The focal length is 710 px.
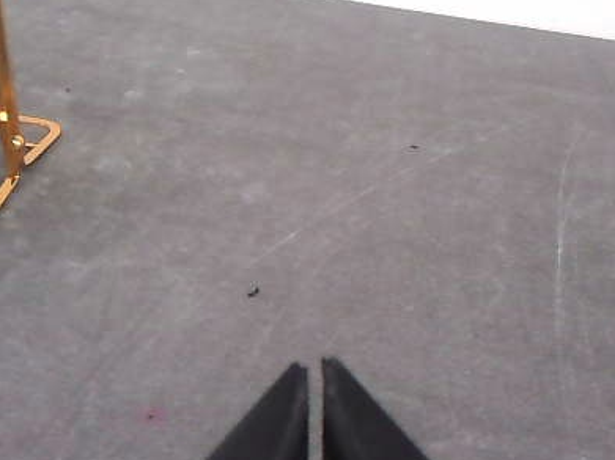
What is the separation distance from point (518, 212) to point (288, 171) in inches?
5.15

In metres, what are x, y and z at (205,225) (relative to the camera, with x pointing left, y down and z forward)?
(0.051, -0.002, 0.354)

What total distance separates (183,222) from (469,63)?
330mm

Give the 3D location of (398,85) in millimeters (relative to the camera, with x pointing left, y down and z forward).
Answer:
(-68, -108, 528)

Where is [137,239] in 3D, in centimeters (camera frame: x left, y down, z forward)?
(8.0, 0.4, 33.8)

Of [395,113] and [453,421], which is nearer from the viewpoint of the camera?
[453,421]

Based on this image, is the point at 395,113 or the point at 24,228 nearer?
the point at 24,228

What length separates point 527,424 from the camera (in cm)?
27.0

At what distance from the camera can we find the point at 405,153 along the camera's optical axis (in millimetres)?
440

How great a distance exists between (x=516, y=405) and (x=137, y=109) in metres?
0.29

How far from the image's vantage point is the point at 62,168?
380mm

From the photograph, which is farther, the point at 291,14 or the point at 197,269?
the point at 291,14

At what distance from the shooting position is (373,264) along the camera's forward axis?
1.122 feet

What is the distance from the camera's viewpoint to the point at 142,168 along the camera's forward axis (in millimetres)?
389

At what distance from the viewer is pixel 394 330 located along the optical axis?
0.30 metres

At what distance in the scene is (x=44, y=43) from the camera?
515mm

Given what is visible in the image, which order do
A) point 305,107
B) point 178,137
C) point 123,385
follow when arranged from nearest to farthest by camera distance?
1. point 123,385
2. point 178,137
3. point 305,107

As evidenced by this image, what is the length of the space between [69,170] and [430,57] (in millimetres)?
325

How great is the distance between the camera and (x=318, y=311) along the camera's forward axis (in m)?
0.31

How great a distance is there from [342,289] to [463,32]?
407 mm

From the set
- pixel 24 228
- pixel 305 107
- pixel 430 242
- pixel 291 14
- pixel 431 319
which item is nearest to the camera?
pixel 431 319

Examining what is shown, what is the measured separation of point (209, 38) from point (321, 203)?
0.24 metres

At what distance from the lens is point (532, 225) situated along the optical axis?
387 millimetres
